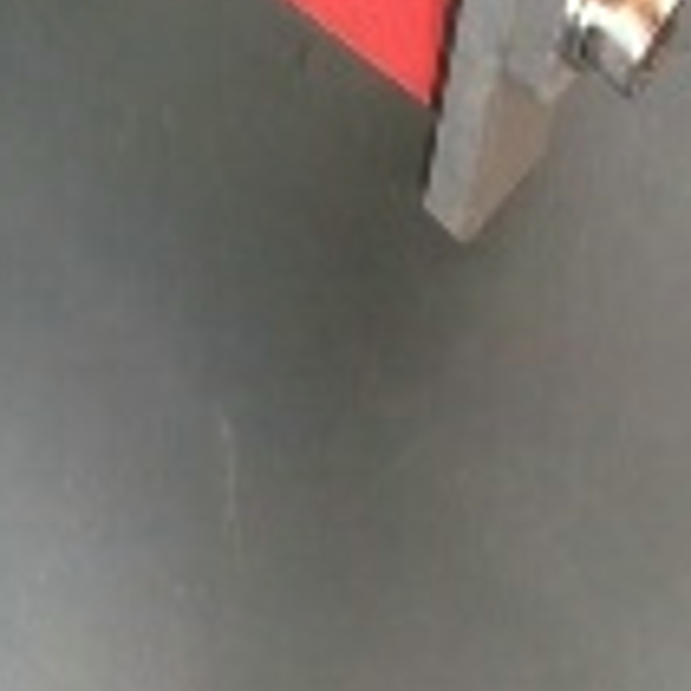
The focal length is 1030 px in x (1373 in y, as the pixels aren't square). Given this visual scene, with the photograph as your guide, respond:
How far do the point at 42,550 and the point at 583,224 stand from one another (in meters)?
0.11

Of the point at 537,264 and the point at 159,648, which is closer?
the point at 159,648

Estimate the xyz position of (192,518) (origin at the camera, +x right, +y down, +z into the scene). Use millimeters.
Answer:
(-26, 22, 175)

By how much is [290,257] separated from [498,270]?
4.0cm

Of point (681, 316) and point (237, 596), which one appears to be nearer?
point (237, 596)

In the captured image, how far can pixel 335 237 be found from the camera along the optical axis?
0.650 feet

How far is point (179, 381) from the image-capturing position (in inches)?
7.23

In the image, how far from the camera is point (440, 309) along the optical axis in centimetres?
19.5

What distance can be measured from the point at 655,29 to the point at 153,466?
0.10 meters

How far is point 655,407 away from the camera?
19.3 cm

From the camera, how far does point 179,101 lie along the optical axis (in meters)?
0.21

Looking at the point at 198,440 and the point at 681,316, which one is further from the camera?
the point at 681,316

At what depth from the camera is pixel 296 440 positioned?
182mm

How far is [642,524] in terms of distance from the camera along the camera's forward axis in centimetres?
18.4

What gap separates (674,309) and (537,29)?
9.9 cm

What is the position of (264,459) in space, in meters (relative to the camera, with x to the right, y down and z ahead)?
(-0.014, 0.015, 0.180)

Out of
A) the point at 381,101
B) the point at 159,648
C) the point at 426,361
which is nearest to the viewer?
the point at 159,648

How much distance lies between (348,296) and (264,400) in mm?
23

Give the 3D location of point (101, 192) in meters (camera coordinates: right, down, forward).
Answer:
(-0.048, -0.022, 0.196)

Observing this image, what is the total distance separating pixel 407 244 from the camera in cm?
19.9

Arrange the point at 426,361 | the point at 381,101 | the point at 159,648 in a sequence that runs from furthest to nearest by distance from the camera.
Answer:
the point at 381,101
the point at 426,361
the point at 159,648

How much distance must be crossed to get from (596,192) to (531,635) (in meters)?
0.07

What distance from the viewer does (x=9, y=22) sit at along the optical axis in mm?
208
